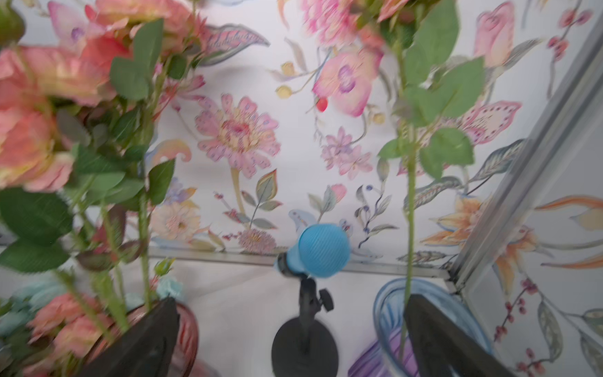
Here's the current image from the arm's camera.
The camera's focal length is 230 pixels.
i need the depth for the surface at (361, 251)
I need it in cm. Number only.

53.8

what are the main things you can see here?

fake-looking flowers, leafy stems, a blue-topped object on a black stand, clear containers, floral-print panels

Depth of the blue microphone at (321, 250) from the viewer in cm? Number only.

20.5

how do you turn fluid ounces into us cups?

divide the number of us fluid ounces by 8 to get us cups.

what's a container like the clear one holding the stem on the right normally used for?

holding flowers or liquids

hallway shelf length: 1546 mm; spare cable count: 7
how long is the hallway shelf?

1546 mm

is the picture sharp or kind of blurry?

kind of blurry

